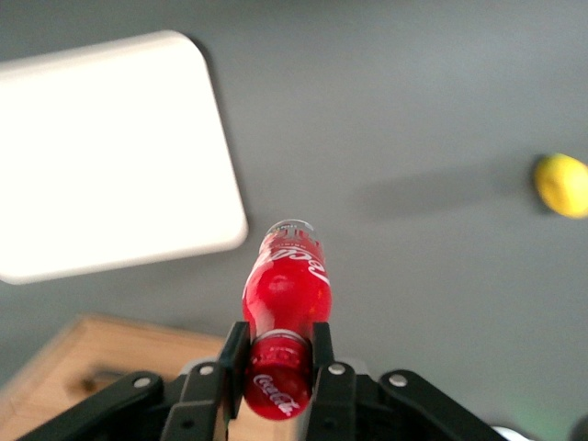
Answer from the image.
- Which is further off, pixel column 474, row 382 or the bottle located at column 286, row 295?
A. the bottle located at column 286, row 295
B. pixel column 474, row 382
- B.
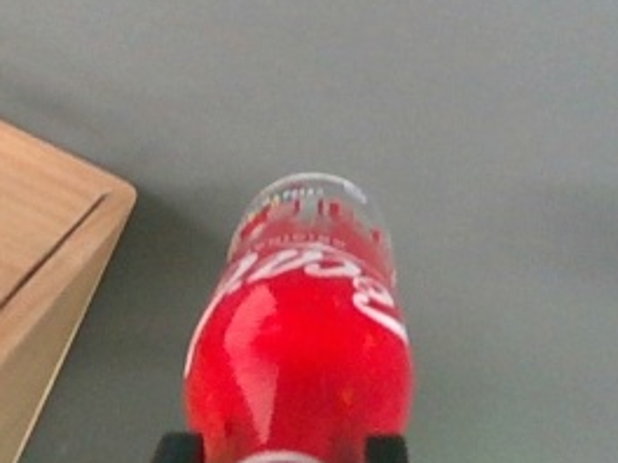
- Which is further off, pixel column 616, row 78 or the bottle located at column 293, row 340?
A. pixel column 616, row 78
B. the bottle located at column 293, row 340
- A.
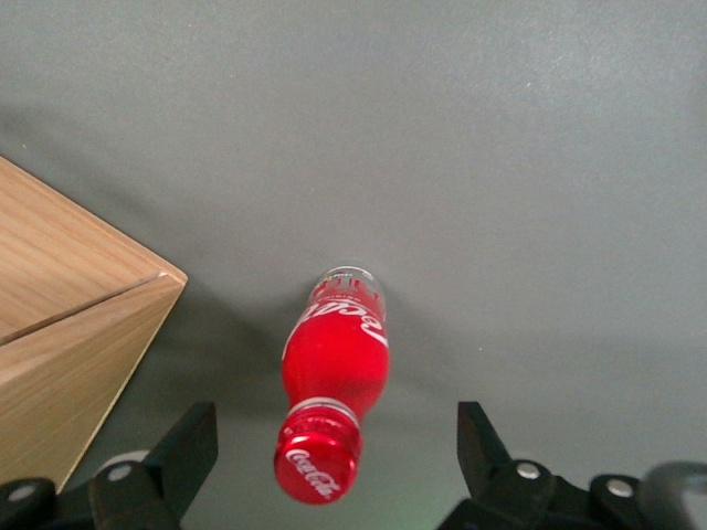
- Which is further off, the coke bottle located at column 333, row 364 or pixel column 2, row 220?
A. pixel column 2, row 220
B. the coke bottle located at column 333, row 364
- A.
